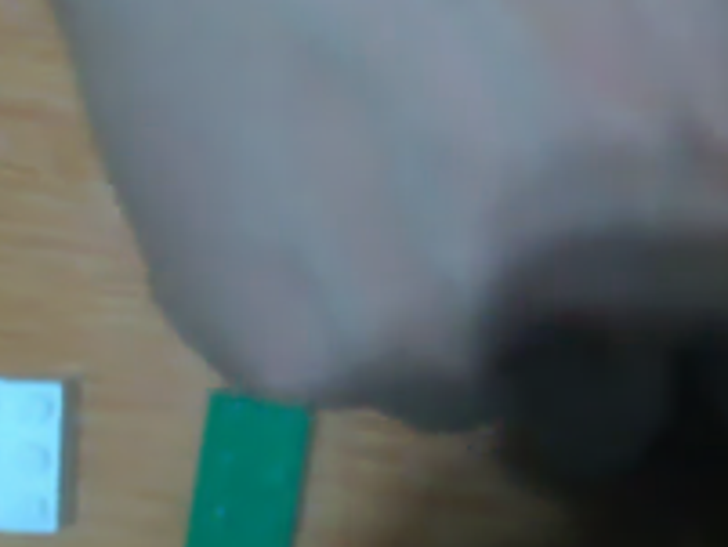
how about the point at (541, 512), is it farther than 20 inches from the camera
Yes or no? no
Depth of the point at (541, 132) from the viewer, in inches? 7.3 inches
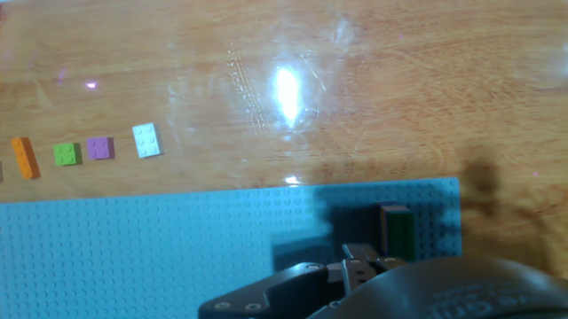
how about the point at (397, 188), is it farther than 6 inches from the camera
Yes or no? yes
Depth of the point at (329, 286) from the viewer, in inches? 5.3 inches
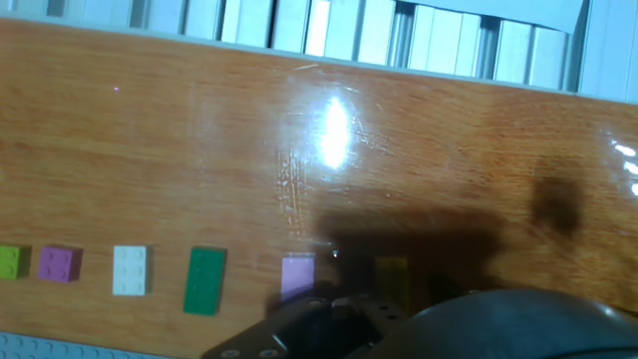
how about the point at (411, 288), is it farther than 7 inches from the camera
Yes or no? yes
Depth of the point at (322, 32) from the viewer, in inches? 9.4 inches
